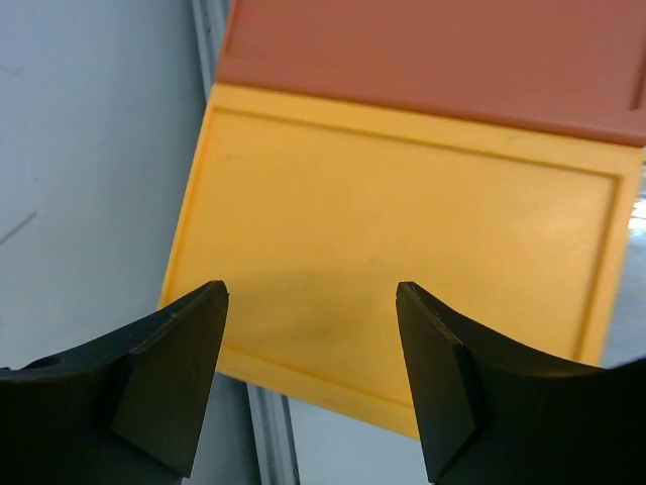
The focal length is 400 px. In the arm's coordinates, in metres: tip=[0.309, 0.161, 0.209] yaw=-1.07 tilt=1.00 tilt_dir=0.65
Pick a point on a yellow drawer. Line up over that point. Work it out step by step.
Yellow drawer: at (321, 202)
Where the gripper would land: (342, 289)
Error right in the image ≈ -0.011 m
Error up in the image ≈ 0.047 m
Image right, in the arm's axes = (cos(yaw), sin(yaw)) = (cos(-1.07), sin(-1.07)) = (0.480, -0.877)
Image up, in the arm's axes = (-sin(yaw), cos(yaw)) = (0.877, 0.480)
Move = error right × image right + error up × image up = -0.011 × (0.480, -0.877) + 0.047 × (0.877, 0.480) = (0.036, 0.032) m
Target = tip + move = (0.309, 0.161) + (0.036, 0.032) = (0.345, 0.193) m
Distance to move = √(0.036² + 0.032²) = 0.048 m
Lined up to begin with (within 0.02 m)? 0.048 ≥ 0.02, so no
